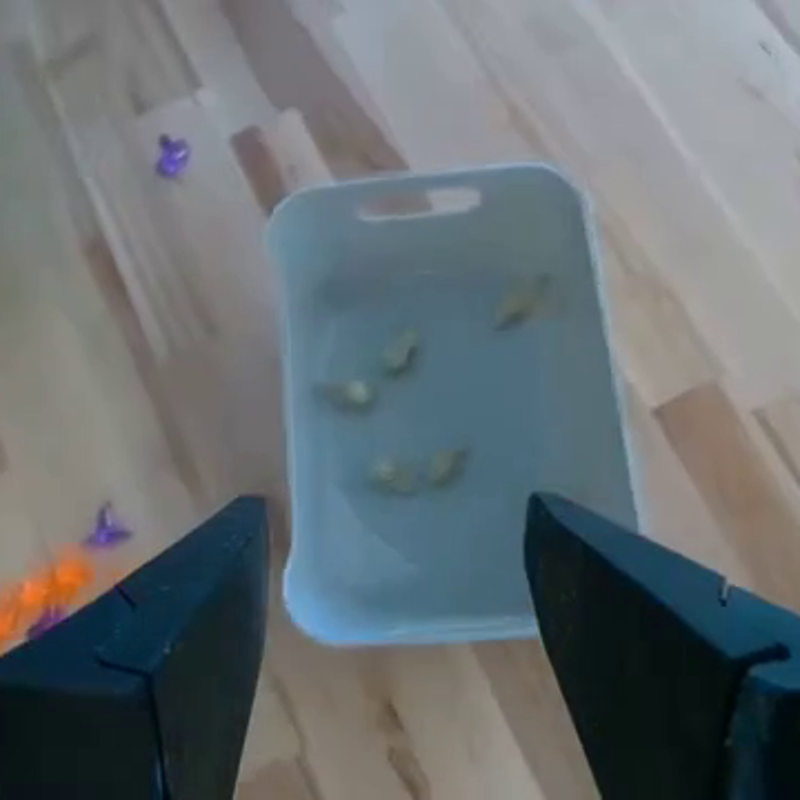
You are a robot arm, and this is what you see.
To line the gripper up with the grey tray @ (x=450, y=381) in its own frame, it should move 4.5 centimeters to the right and 6.6 centimeters down.
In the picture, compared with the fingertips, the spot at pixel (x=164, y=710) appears lower.
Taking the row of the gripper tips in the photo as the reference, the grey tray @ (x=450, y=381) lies above it.
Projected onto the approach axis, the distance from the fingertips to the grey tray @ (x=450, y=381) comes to 25.7 centimeters.
